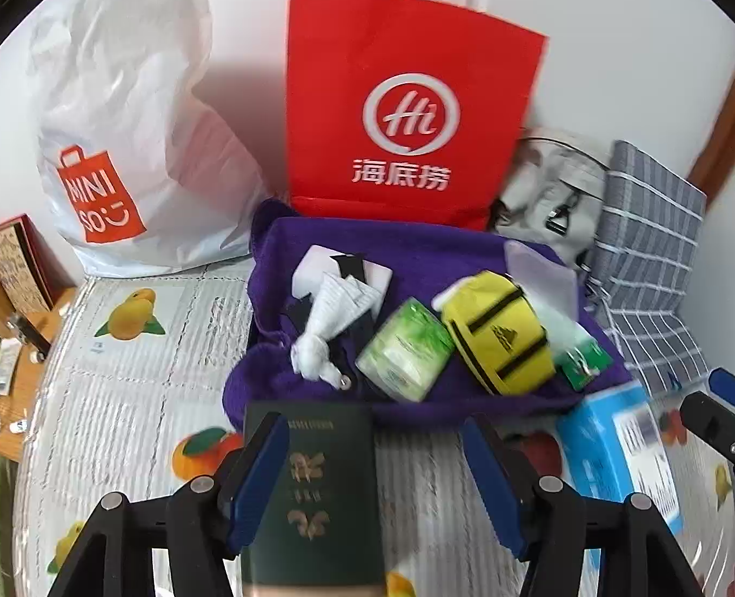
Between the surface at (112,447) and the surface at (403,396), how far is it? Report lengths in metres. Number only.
0.249
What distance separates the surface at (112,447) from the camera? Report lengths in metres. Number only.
0.195
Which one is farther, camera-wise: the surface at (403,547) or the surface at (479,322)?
surface at (479,322)
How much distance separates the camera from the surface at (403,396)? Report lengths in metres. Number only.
0.235
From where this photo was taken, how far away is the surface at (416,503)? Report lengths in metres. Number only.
0.207
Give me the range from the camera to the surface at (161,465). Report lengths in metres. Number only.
0.197
